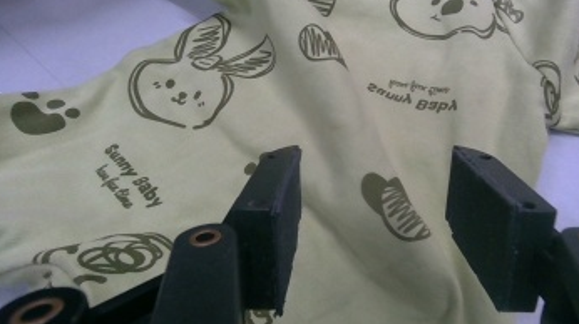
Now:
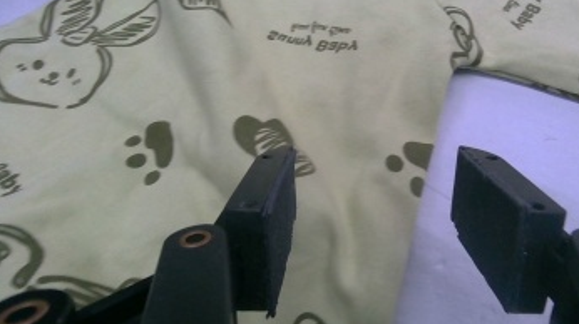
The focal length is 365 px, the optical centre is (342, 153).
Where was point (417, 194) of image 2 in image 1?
hidden
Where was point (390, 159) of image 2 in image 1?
hidden
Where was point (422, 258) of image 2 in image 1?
hidden
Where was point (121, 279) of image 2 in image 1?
hidden
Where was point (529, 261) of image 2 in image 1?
on the gripper
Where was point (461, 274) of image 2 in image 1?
hidden
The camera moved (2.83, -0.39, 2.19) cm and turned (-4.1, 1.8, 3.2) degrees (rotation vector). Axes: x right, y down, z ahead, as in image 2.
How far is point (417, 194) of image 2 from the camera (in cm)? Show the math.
Same point in image 1: hidden, so can't triangulate
Depth ≈ 14.3 cm
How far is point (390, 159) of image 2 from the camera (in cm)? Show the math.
Same point in image 1: hidden, so can't triangulate
Depth ≈ 14.7 cm
